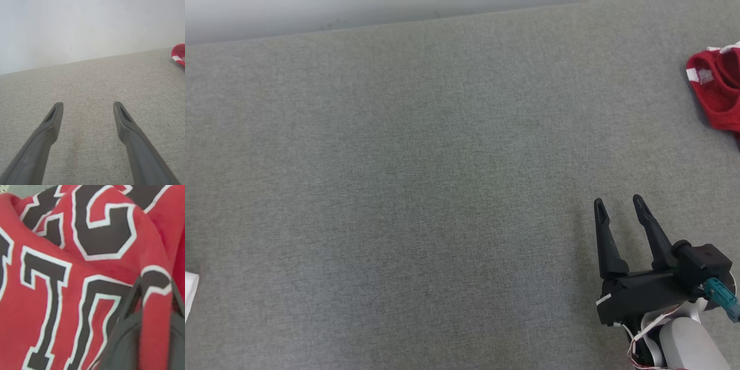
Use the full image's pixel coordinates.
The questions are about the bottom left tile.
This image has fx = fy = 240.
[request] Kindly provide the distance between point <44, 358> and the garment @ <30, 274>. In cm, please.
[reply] 3.9 cm
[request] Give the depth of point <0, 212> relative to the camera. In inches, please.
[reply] 5.1 in
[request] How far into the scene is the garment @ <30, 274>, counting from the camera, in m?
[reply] 0.118 m
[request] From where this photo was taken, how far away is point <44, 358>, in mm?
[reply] 118 mm
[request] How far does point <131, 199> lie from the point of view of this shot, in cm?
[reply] 11.3 cm
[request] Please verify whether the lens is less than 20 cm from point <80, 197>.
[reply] yes
